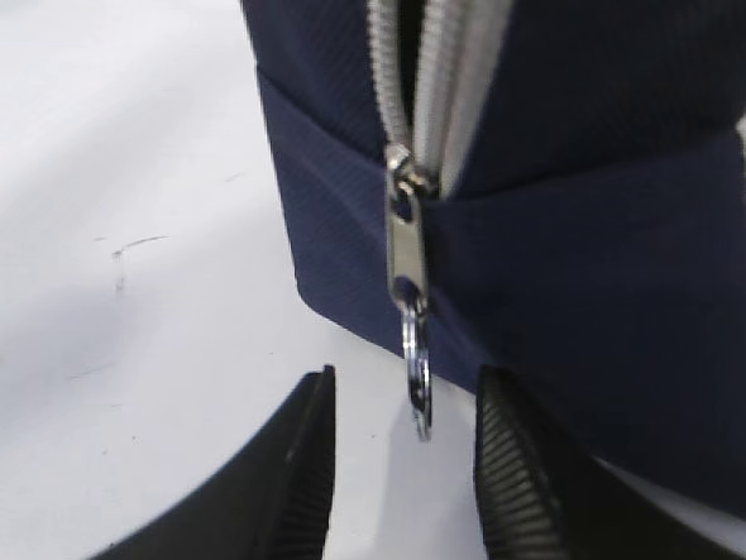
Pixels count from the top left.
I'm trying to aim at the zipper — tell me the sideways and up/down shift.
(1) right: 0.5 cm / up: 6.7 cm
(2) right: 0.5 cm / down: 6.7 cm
(1) right: 0.5 cm / up: 6.7 cm
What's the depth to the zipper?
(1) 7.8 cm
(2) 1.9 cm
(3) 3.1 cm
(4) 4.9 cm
(1) 7.8 cm
